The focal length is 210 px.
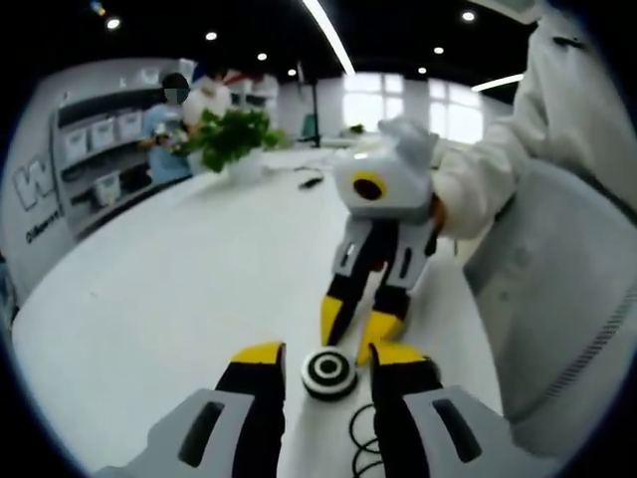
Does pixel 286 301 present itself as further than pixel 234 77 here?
No

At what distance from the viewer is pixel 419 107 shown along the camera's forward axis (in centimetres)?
364.9

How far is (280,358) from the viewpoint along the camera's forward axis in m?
0.089

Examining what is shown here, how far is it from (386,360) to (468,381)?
0.118 meters

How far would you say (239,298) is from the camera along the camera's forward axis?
0.226m

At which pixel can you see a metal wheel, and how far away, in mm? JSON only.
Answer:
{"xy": [328, 371], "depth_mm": 132}

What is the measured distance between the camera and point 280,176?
2.546 ft

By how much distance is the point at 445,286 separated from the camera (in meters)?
0.227

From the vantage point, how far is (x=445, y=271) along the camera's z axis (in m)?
0.251

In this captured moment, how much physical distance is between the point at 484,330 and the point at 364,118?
495.5cm

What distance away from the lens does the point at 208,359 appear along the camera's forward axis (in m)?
0.153

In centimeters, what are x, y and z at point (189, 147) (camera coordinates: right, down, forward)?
(-45.3, -32.7, 55.6)

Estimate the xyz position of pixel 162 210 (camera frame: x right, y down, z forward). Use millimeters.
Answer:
(-549, -117, 563)

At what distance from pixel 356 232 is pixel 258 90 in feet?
14.104

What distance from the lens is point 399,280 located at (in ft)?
0.503

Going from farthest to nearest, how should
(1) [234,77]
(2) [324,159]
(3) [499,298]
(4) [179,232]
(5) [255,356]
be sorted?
1. (1) [234,77]
2. (2) [324,159]
3. (4) [179,232]
4. (3) [499,298]
5. (5) [255,356]

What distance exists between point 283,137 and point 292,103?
14.586 feet

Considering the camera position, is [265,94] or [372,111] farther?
[372,111]
